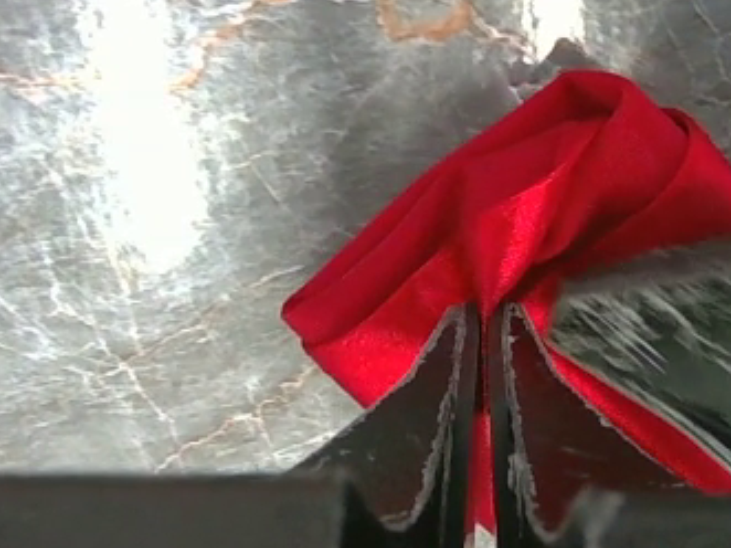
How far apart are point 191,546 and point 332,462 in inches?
2.00

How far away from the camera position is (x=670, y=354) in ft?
0.456

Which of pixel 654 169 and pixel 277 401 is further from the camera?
pixel 277 401

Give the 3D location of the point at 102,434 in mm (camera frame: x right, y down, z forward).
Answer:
(-51, 32, 184)

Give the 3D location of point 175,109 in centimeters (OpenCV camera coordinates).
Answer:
(-3.3, -2.9, 15.7)

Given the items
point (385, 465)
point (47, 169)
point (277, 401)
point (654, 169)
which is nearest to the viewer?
point (385, 465)

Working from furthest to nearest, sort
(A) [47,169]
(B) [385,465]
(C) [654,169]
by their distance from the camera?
(A) [47,169] → (C) [654,169] → (B) [385,465]

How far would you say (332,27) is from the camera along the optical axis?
5.95 inches

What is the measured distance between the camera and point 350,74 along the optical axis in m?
0.155

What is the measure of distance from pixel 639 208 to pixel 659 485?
0.252ft

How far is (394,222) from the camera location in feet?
0.523

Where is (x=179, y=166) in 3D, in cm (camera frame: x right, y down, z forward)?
(-3.3, -1.9, 16.1)

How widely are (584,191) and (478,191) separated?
1.8 cm

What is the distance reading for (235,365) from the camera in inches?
7.04

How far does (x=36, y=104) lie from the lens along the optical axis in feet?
0.510

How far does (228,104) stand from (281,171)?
0.015m

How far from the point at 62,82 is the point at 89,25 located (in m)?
0.011

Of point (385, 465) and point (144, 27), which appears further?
point (144, 27)

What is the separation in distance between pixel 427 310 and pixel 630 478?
0.077 meters

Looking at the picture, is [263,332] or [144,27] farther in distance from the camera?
[263,332]

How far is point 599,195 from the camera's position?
14.0cm

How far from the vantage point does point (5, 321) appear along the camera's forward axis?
0.566 feet

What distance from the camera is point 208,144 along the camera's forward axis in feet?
0.523
